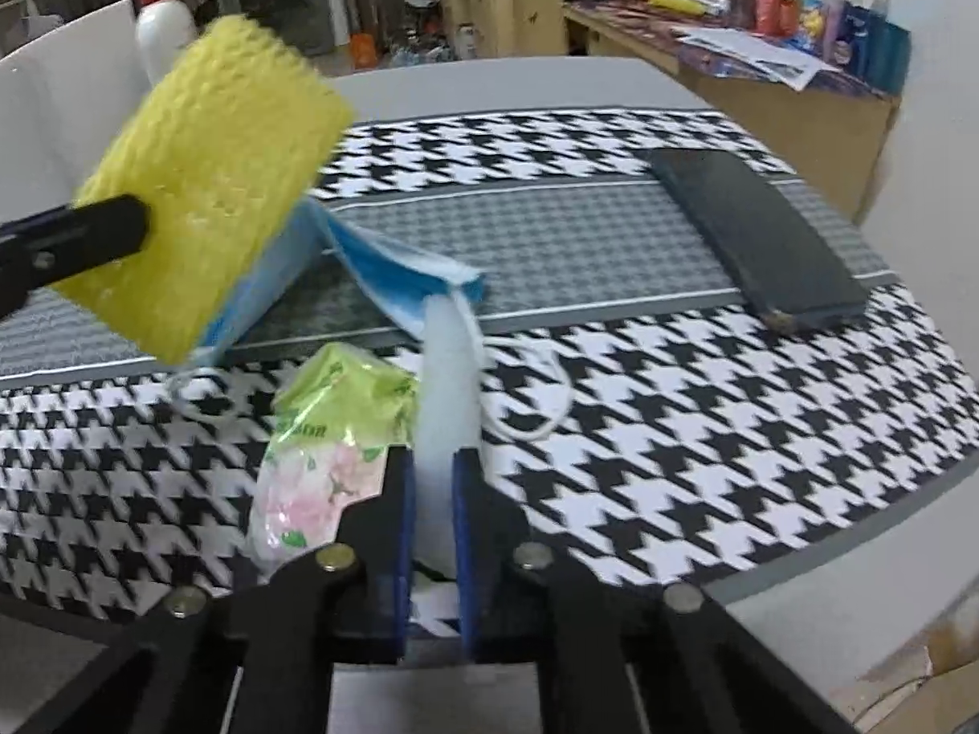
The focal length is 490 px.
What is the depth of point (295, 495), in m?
0.139
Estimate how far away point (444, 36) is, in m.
2.268
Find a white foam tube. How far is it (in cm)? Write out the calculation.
Pixel: (446, 426)
Edge pixels: (413, 432), (479, 438)
Apparent size = √((479 - 413)² + (438 - 432)²) = 66 px
Actual size ≈ 2.0 cm
Depth = focal length × actual size / apparent size = 490 × 2.0 / 66 = 14.8 cm
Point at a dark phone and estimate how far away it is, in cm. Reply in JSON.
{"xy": [776, 256], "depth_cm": 20.4}
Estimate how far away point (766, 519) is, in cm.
13.2
